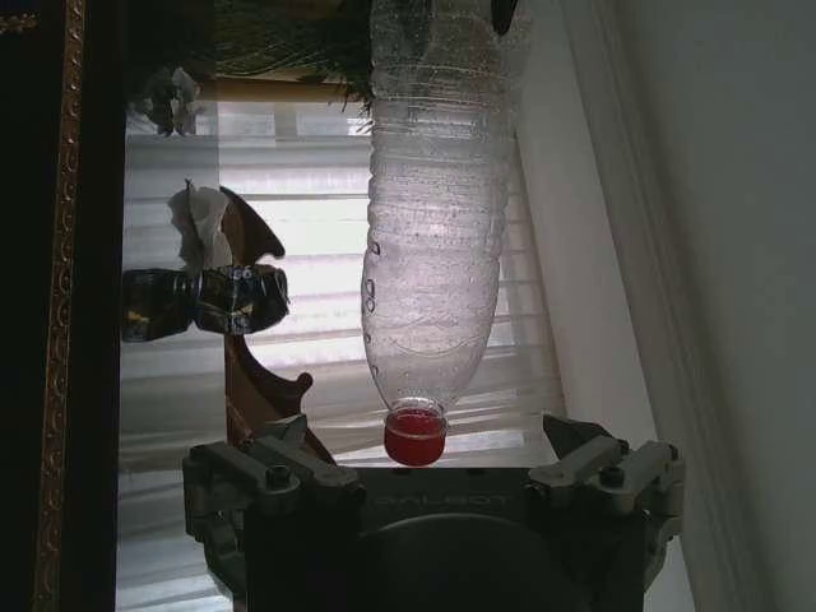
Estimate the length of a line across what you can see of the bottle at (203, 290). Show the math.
Real size: about 6.3 cm
Endpoints: (203, 270), (205, 329)
Size in the image = sqrt((205 - 203)^2 + (329 - 270)^2) = 59 px
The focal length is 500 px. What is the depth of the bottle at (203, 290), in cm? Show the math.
Distance from the camera = focal length * real size / size in the image = 500 * 6.3 / 59 = 53.4 cm
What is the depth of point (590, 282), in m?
2.29
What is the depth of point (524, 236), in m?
3.00
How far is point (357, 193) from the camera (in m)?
2.84
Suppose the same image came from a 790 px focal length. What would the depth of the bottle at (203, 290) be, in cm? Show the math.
Distance from the camera = focal length * real size / size in the image = 790 * 6.3 / 59 = 84.4 cm
